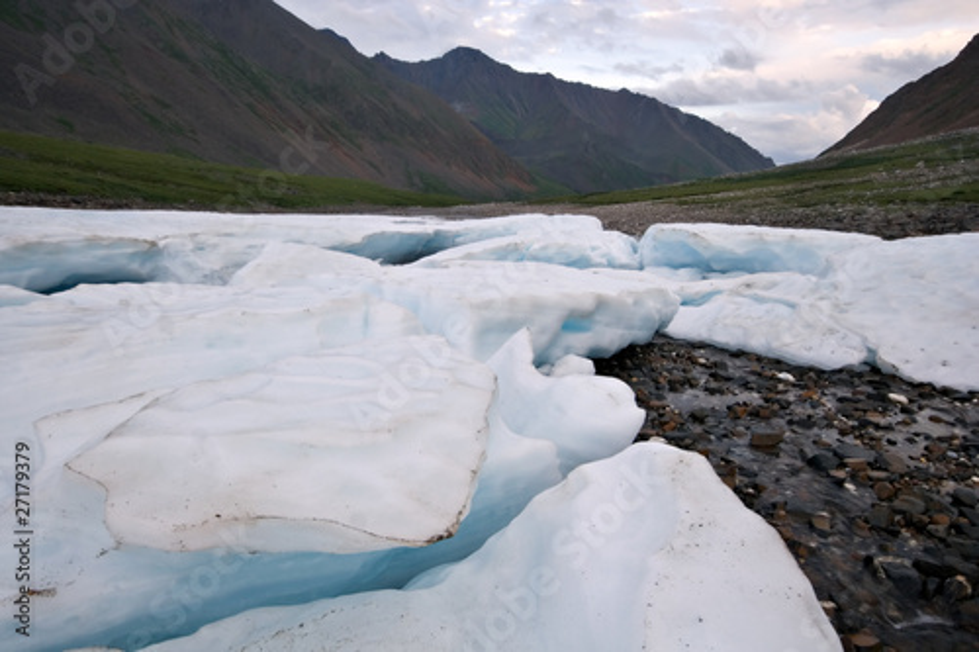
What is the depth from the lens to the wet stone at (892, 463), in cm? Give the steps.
Opposite edges: (877, 454), (908, 469)
Actual span across the view ≈ 37.7 cm
Apparent span = sqrt((908 - 877)^2 + (469 - 454)^2) = 34 px
Focal length ≈ 530 px
Distance = focal length * actual span / apparent span = 530 * 37.7 / 34 = 587.7 cm
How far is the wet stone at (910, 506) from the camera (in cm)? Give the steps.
Opposite edges: (892, 501), (925, 510)
Actual span across the view ≈ 32.4 cm
Apparent span = sqrt((925 - 892)^2 + (510 - 501)^2) = 34 px
Distance = focal length * actual span / apparent span = 530 * 32.4 / 34 = 505.1 cm
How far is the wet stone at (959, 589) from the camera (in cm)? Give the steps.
Opposite edges: (943, 588), (972, 588)
Actual span across the view ≈ 22.7 cm
Apparent span = 972 - 943 = 29 px
Distance = focal length * actual span / apparent span = 530 * 22.7 / 29 = 414.9 cm
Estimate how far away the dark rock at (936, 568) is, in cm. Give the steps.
Opposite edges: (912, 562), (960, 573)
Actual span across the view ≈ 39.7 cm
Apparent span = sqrt((960 - 912)^2 + (573 - 562)^2) = 49 px
Distance = focal length * actual span / apparent span = 530 * 39.7 / 49 = 429.4 cm
